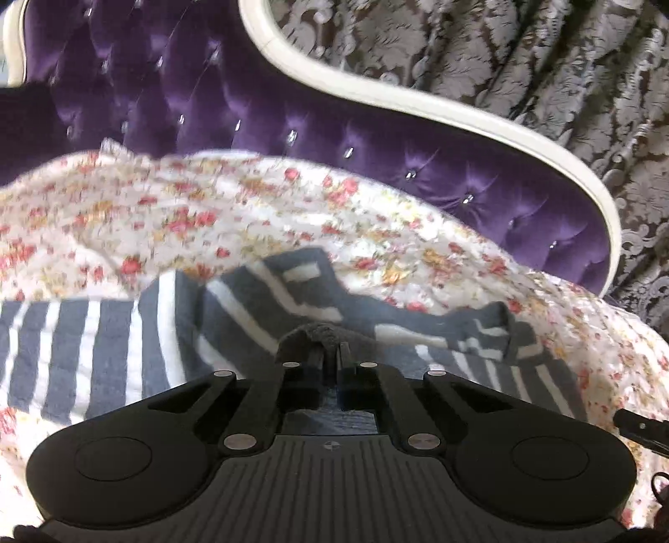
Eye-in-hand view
As far as I can tell, the small grey-and-white striped garment located at [125, 334] is 18.8 centimeters from the camera.
Comparing how far point [379, 95] and point [85, 322] are from the camera, the nearer is point [85, 322].
The Euclidean distance from the small grey-and-white striped garment located at [125, 334] to point [518, 264] measures 52.2 centimeters.
In camera coordinates, the floral bedsheet located at [209, 217] has a depth of 32.1 centimeters.
